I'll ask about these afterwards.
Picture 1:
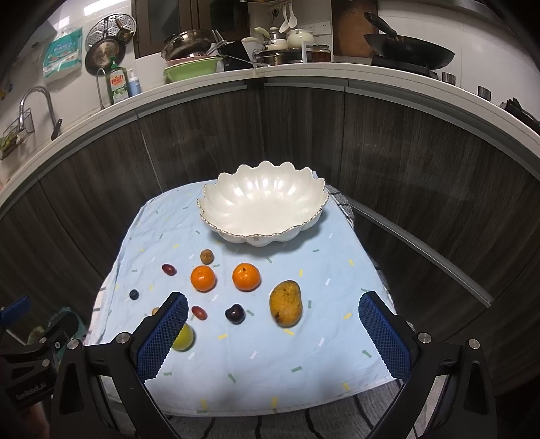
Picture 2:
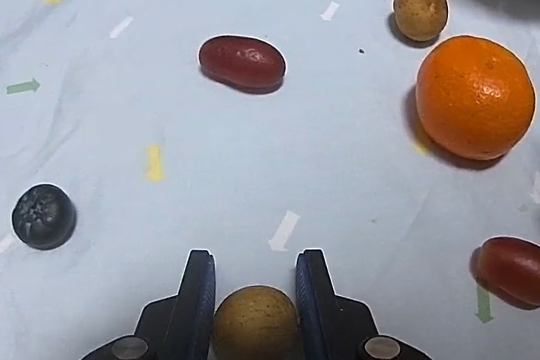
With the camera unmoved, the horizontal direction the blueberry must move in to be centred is right.
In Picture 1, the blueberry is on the left.
